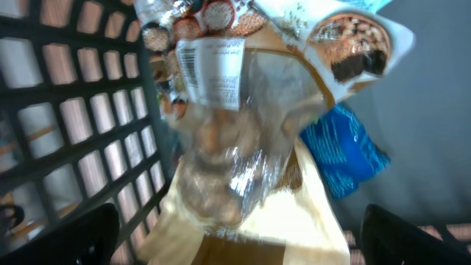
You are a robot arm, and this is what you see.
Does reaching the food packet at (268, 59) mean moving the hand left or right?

right

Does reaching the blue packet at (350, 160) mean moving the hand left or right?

right

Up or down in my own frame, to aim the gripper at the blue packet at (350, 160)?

down

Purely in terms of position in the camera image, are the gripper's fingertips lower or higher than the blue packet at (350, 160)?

lower

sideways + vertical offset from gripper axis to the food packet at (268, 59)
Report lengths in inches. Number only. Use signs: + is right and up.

(0.7, 2.0)

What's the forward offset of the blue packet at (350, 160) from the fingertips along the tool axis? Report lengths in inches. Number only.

3.7

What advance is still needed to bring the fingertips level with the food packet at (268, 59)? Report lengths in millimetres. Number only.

61

